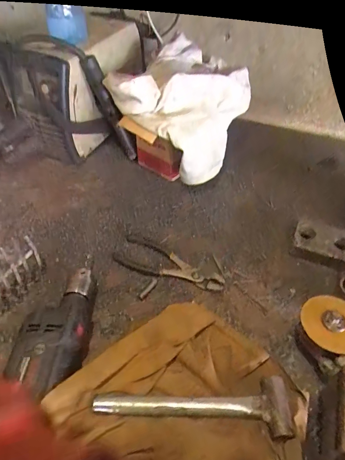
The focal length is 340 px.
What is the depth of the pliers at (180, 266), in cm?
60.2
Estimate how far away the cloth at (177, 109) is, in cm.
69.1
